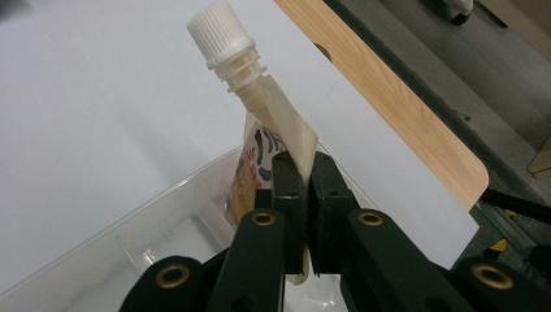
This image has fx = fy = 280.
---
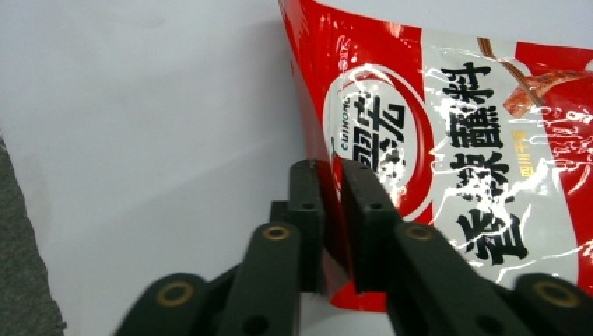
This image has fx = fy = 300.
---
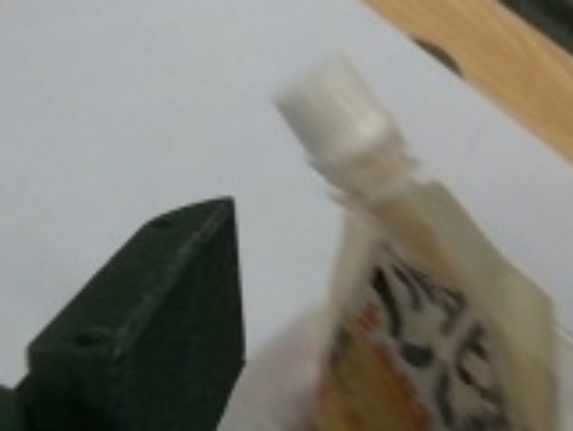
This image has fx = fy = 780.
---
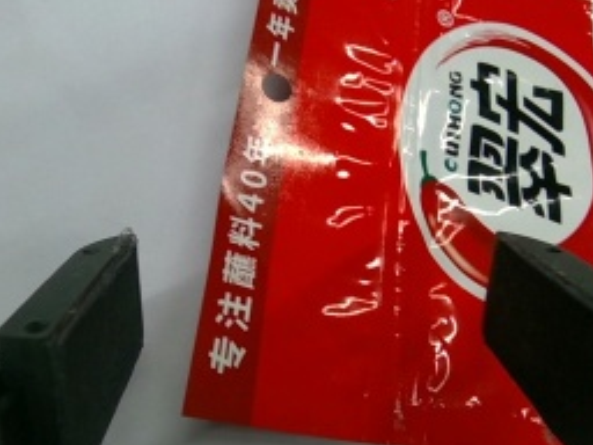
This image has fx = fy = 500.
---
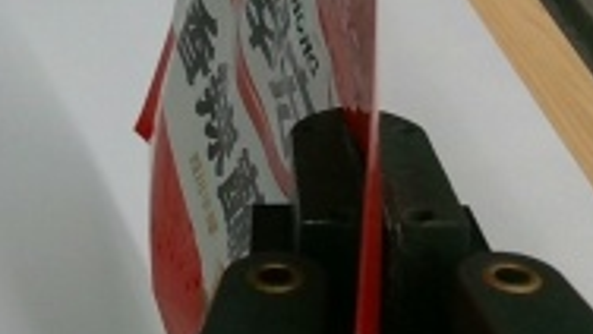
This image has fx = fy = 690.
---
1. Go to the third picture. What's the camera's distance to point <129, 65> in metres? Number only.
0.355
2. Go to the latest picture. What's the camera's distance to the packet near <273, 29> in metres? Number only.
0.135
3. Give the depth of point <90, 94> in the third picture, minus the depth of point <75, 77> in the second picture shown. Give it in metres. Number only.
0.196
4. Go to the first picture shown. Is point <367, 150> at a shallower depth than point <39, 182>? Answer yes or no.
No
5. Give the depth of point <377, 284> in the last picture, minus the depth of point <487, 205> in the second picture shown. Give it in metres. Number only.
-0.060
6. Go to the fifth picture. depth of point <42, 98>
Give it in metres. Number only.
0.355
